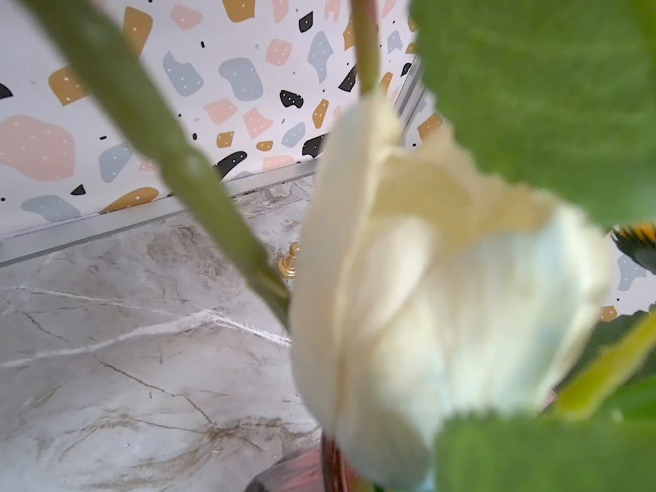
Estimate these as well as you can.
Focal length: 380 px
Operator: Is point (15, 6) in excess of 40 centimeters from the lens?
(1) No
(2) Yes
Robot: 1
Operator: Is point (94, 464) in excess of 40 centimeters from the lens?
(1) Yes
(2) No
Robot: 2
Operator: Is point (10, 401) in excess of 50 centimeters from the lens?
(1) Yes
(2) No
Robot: 2
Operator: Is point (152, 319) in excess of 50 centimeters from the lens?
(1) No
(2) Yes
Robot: 1
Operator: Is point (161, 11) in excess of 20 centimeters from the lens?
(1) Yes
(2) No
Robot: 1
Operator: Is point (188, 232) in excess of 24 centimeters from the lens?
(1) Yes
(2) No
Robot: 1
